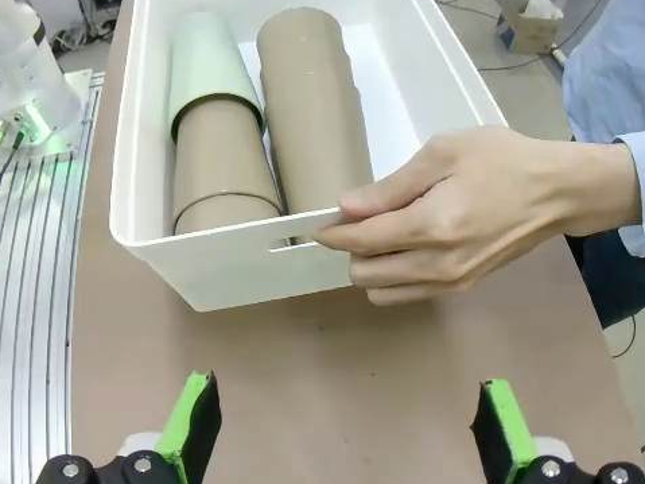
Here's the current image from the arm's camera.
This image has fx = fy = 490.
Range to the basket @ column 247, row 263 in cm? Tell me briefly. Looks like 32.6 centimeters.
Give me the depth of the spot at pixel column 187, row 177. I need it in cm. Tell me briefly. Roughly 35.3 centimeters from the viewpoint.
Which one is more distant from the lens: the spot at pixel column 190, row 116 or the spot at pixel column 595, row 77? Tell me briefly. Looks like the spot at pixel column 595, row 77.
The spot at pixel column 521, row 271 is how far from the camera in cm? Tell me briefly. 55.1 centimeters, roughly.
